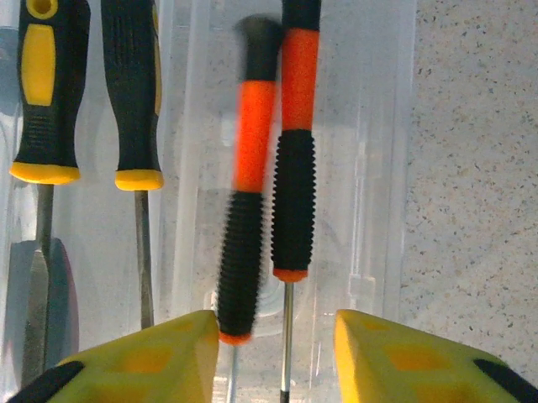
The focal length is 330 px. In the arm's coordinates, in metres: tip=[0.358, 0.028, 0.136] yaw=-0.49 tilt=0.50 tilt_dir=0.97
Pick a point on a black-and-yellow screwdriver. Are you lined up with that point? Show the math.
Black-and-yellow screwdriver: at (129, 20)
Going straight down, the gripper lands at: (262, 265)
Error right in the picture: about -0.041 m
Error up in the picture: about 0.087 m
Picture right, in the arm's axes = (cos(yaw), sin(yaw)) = (cos(-0.49), sin(-0.49)) = (0.882, -0.471)
Picture up, in the arm's axes = (-sin(yaw), cos(yaw)) = (0.471, 0.882)
Move = error right * picture right + error up * picture up = -0.041 * (0.882, -0.471) + 0.087 * (0.471, 0.882) = (0.005, 0.096) m
Goal = tip + move = (0.358, 0.028) + (0.005, 0.096) = (0.363, 0.124) m
Distance to move = sqrt(0.005^2 + 0.096^2) = 0.096 m
Lined up (within 0.02 m)? 0.096 >= 0.02, so no
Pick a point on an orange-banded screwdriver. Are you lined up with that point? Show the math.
Orange-banded screwdriver: at (294, 196)
Going straight down, the gripper lands at: (262, 265)
Error right in the picture: about 0.007 m
Error up in the picture: about 0.038 m
Picture right, in the arm's axes = (cos(yaw), sin(yaw)) = (cos(-0.49), sin(-0.49)) = (0.882, -0.471)
Picture up, in the arm's axes = (-sin(yaw), cos(yaw)) = (0.471, 0.882)
Move = error right * picture right + error up * picture up = 0.007 * (0.882, -0.471) + 0.038 * (0.471, 0.882) = (0.024, 0.030) m
Goal = tip + move = (0.358, 0.028) + (0.024, 0.030) = (0.382, 0.058) m
Distance to move = sqrt(0.024^2 + 0.030^2) = 0.038 m
Lined up (within 0.02 m)? 0.038 >= 0.02, so no
